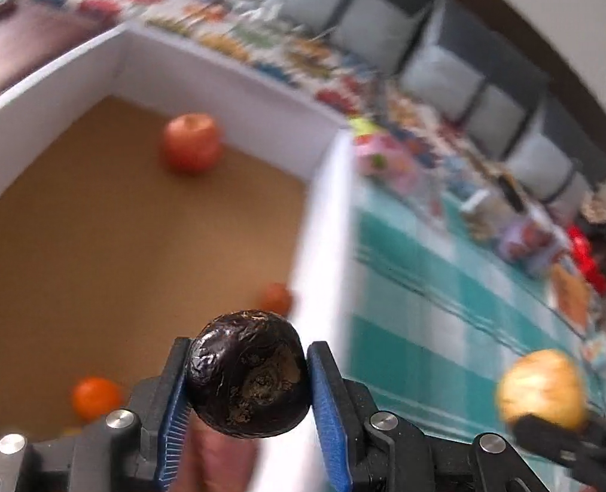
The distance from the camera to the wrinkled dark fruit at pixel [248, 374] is 0.102 metres.
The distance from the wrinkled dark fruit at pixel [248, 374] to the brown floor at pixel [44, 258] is 0.243 metres.
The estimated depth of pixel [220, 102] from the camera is 0.406 metres.
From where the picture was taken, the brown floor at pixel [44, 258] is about 0.248 metres away.
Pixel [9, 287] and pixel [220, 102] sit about 0.305 metres from each other.
